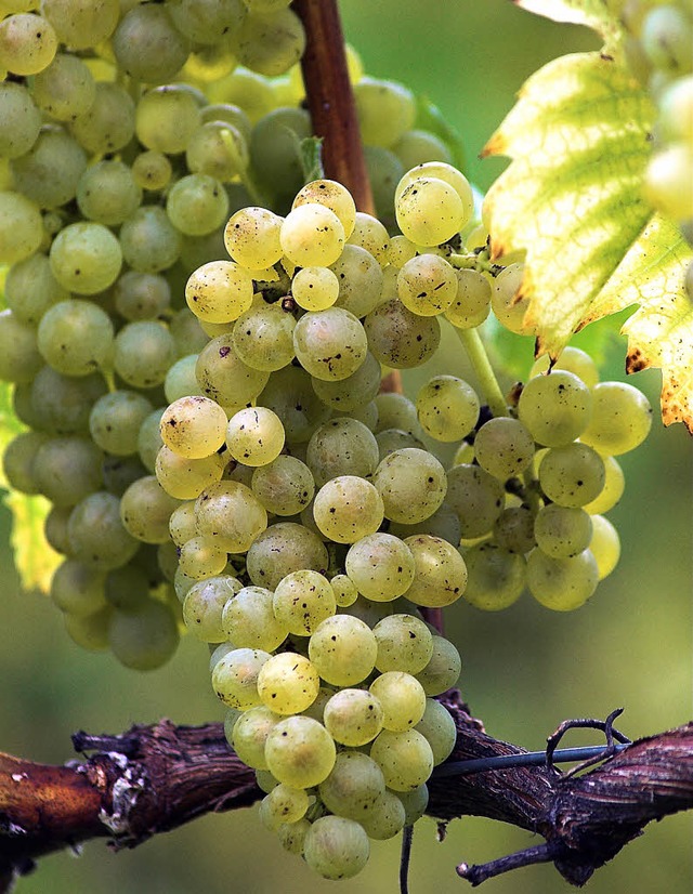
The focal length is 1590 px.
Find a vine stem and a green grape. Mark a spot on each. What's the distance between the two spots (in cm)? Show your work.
Vine stem: pixel (483, 370), depth ~ 31.7 cm
Green grape: pixel (50, 168), depth ~ 33.0 cm
Gap across the image ~ 9.9 cm
Depth gap = 33.0 - 31.7 = 1.3 cm
Straight-line distance = sqrt(gap across the image**2 + depth gap**2) = sqrt(9.9**2 + 1.3**2) = 10.0 cm
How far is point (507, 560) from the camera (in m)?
0.319
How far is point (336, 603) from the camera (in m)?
0.276
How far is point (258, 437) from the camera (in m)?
0.279
